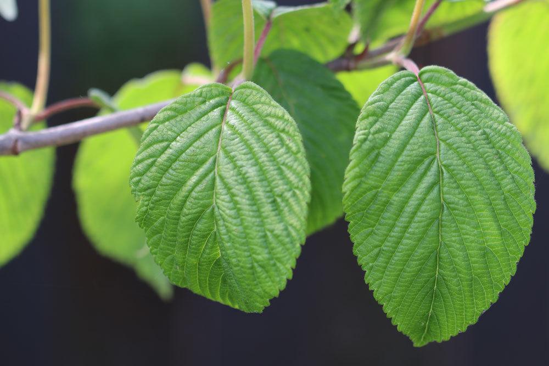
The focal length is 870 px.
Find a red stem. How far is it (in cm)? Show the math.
Location: (262, 40)
Endpoints: (253, 62), (270, 19)
Apparent size = √((270 - 253)² + (62 - 19)²) = 46 px
Real size ≈ 1.4 cm
Depth = focal length · real size / apparent size = 870 · 1.4 / 46 = 26.5 cm
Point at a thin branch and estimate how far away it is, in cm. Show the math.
Location: (65, 107)
Endpoints: (34, 116), (93, 100)
Apparent size = √((93 - 34)² + (116 - 100)²) = 61 px
Real size ≈ 2.1 cm
Depth = focal length · real size / apparent size = 870 · 2.1 / 61 = 30.0 cm
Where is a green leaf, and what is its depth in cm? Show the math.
Location: (437, 202)
Endpoints: (433, 66), (440, 341)
Apparent size = √((440 - 433)² + (341 - 66)²) = 275 px
Real size ≈ 6.6 cm
Depth = focal length · real size / apparent size = 870 · 6.6 / 275 = 20.9 cm
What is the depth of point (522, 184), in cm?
20.8
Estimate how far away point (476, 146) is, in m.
0.210
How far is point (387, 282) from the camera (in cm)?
20.9
